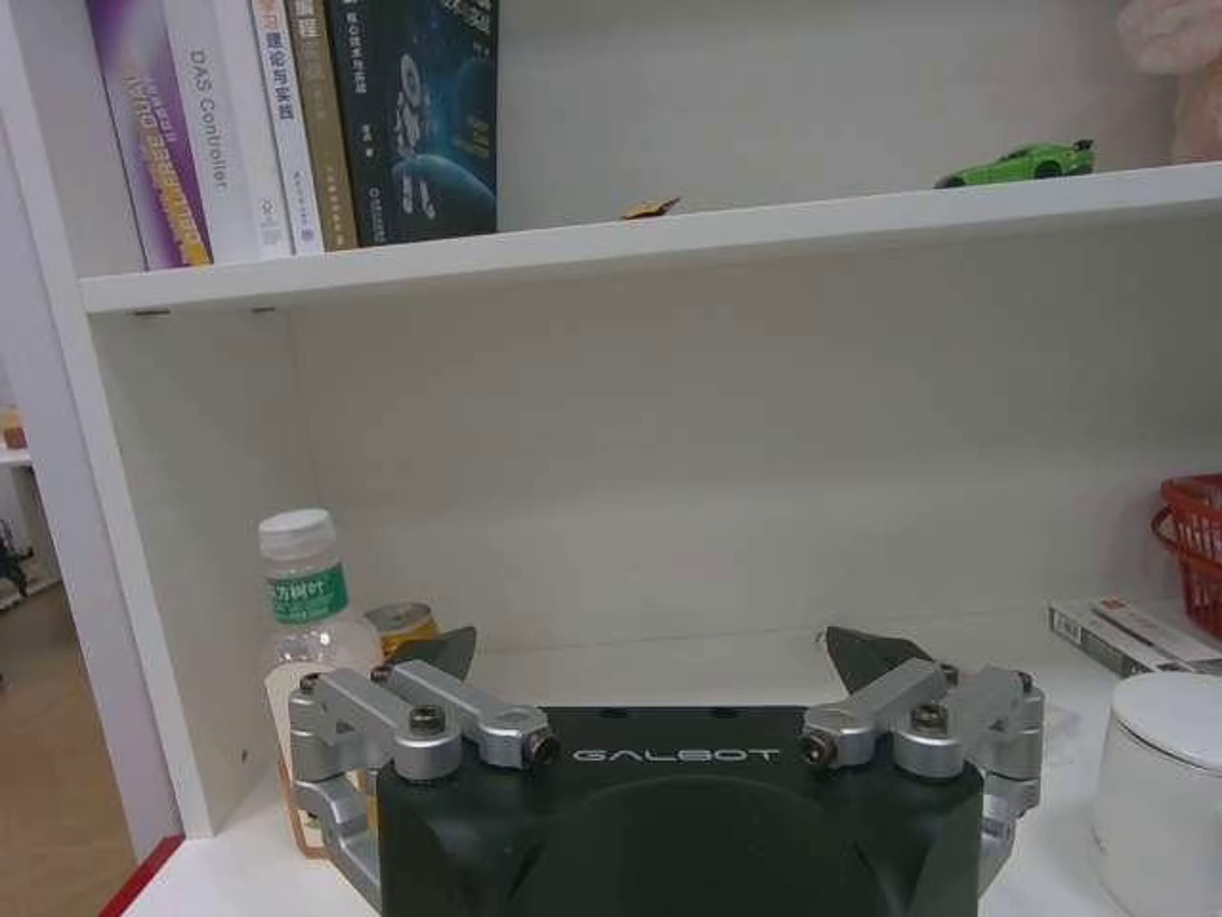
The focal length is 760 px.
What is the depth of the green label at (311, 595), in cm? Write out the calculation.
True span ≈ 3.9 cm
Edges: (272, 605), (344, 588)
Apparent span = √((344 - 272)² + (605 - 588)²) = 74 px
Depth = focal length × true span / apparent span = 760 × 3.9 / 74 = 40.1 cm
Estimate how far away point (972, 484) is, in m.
0.653
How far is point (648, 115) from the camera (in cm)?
59.6
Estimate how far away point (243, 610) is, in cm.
53.3
